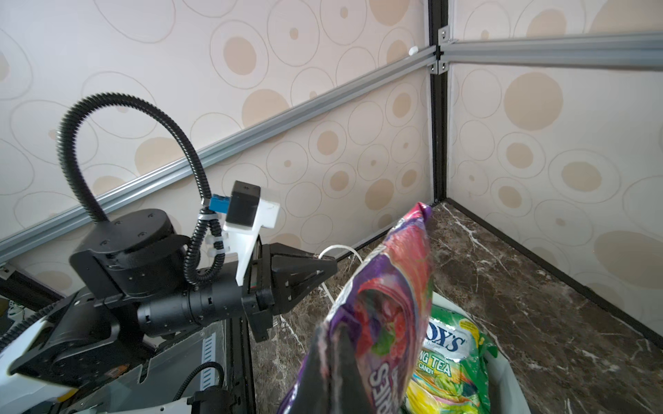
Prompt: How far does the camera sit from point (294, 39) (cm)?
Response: 46.1 centimeters

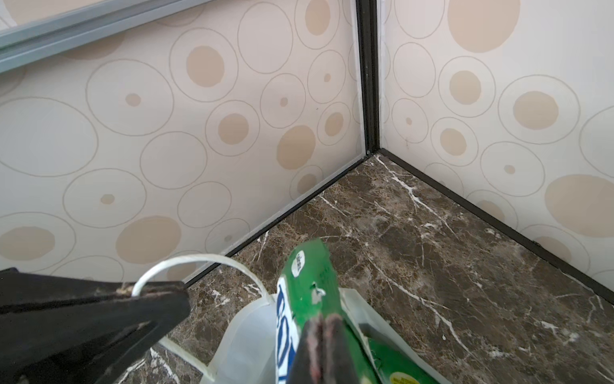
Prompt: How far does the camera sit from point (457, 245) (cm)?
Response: 48.9 centimeters

